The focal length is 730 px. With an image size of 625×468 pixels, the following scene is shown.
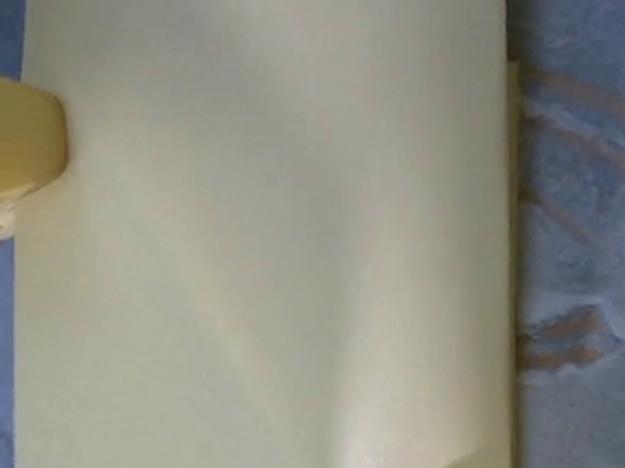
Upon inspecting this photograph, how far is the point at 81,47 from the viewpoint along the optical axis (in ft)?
0.434

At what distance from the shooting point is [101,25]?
0.126 meters

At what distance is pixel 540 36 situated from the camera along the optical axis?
0.219ft

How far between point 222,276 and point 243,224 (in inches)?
0.42

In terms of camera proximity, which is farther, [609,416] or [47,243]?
[47,243]

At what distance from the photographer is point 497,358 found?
0.078 meters

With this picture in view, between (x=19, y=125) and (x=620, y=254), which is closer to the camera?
(x=620, y=254)

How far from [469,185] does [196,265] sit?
0.055 meters

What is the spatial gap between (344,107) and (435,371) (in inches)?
1.30

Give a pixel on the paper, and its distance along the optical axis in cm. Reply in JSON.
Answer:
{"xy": [271, 187], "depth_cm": 10.0}

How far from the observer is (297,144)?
0.310 ft

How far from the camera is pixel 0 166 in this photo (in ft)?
0.412

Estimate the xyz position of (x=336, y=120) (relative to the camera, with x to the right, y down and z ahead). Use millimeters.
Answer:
(3, -14, 88)

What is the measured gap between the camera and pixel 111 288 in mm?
138

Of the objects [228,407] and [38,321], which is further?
[38,321]

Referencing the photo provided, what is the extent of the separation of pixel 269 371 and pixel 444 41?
0.186 ft

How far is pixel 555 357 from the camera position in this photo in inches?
2.87

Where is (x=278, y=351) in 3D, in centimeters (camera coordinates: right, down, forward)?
(-0.5, 1.7, 10.6)
